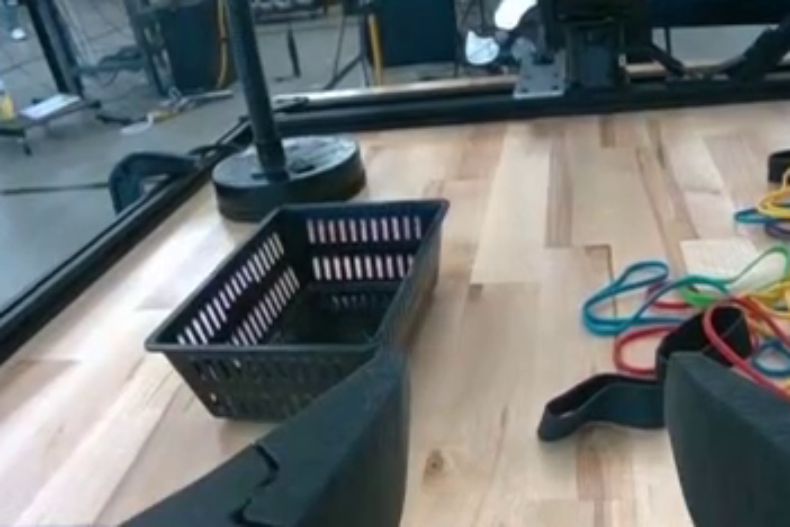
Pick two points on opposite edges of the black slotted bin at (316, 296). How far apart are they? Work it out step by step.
True span: about 17.1 cm
Opposite edges: (208, 409), (417, 200)
Apparent span = sqrt((417 - 208)^2 + (409 - 200)^2) = 296 px
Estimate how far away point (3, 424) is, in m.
0.404
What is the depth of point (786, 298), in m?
0.418
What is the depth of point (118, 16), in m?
3.704
